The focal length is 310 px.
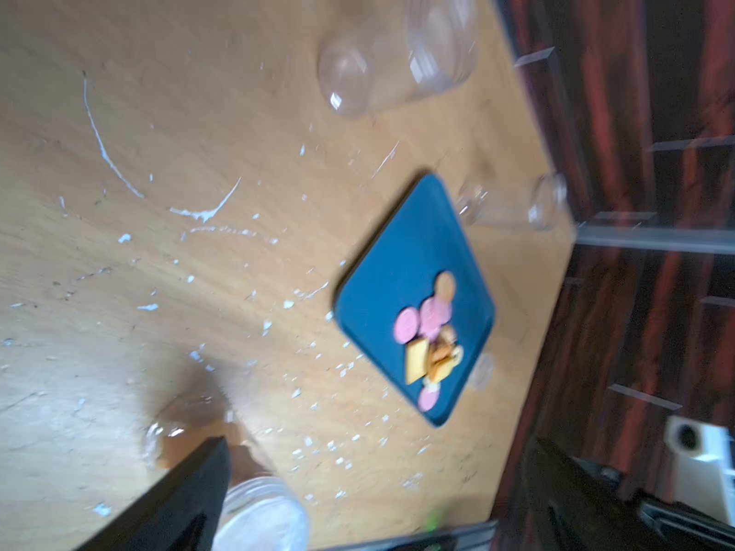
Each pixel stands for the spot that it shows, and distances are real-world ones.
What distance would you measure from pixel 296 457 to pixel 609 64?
647 millimetres

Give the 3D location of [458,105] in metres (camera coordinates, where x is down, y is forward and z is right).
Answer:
(-0.214, 0.417, 0.122)

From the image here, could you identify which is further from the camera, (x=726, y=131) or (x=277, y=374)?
(x=726, y=131)

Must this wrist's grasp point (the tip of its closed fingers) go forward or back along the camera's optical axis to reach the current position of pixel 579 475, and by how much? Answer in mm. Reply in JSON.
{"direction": "back", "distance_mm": 19}

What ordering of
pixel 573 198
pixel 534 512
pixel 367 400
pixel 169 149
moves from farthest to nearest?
pixel 573 198
pixel 367 400
pixel 169 149
pixel 534 512

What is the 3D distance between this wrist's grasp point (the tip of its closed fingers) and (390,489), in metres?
0.41

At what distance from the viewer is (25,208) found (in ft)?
0.57

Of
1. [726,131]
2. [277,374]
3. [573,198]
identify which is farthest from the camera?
[573,198]

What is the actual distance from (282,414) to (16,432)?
176 millimetres

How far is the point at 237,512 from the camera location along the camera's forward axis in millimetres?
150

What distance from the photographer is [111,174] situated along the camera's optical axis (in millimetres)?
196

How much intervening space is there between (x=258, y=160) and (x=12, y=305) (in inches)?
6.72

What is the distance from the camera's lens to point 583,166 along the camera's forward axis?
644 mm

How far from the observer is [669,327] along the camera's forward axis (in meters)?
0.65

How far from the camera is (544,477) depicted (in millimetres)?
83

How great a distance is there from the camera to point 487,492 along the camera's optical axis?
0.67 m

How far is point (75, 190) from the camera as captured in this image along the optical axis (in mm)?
186

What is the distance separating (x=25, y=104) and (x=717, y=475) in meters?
0.54

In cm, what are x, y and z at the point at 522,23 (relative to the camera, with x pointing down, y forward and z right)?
(-34.7, 45.4, 22.6)

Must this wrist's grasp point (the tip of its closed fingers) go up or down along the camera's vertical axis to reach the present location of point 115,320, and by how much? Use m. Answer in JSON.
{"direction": "up", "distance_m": 0.024}

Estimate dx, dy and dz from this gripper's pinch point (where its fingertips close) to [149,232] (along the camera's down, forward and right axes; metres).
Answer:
(-0.079, 0.118, -0.150)

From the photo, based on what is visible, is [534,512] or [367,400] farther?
[367,400]

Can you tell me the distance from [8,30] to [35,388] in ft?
0.60

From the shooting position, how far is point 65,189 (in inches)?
7.22

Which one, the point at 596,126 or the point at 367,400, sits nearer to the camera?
the point at 367,400

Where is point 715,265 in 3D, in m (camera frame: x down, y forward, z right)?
(-0.020, 0.644, 0.738)

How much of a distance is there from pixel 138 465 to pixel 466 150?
1.583 ft
